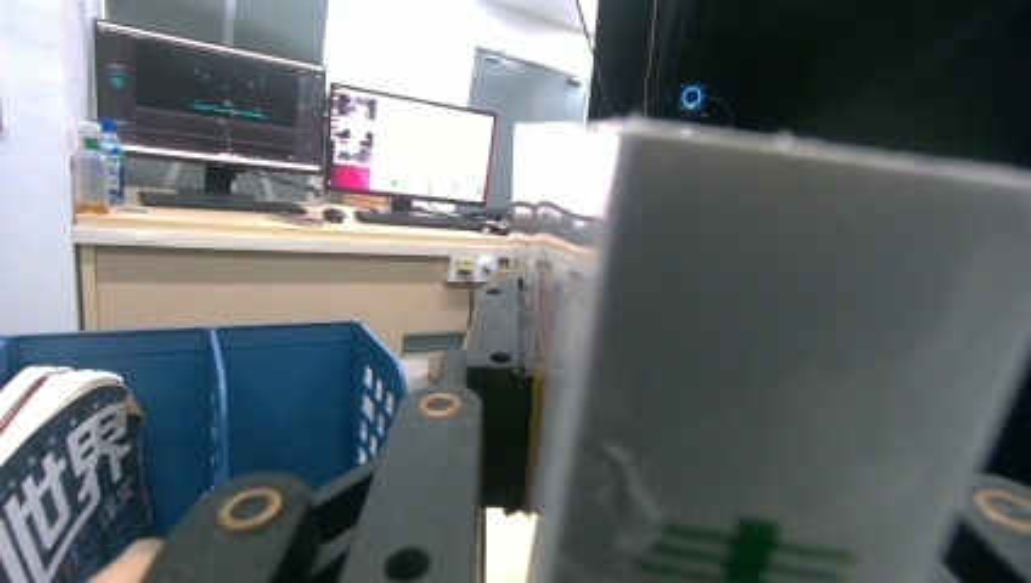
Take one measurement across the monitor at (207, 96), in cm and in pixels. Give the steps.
Real size ≈ 35.9 cm
Endpoints: (194, 162), (218, 45)
Size in the image = √((218 - 194)² + (162 - 45)²) = 119 px
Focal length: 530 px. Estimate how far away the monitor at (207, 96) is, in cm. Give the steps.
Depth = focal length × real size / size in the image = 530 × 35.9 / 119 = 159.9 cm
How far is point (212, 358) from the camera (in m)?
0.260
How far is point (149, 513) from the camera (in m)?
0.285
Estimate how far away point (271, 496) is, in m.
0.062
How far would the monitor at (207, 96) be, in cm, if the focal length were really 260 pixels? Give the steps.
Depth = focal length × real size / size in the image = 260 × 35.9 / 119 = 78.4 cm
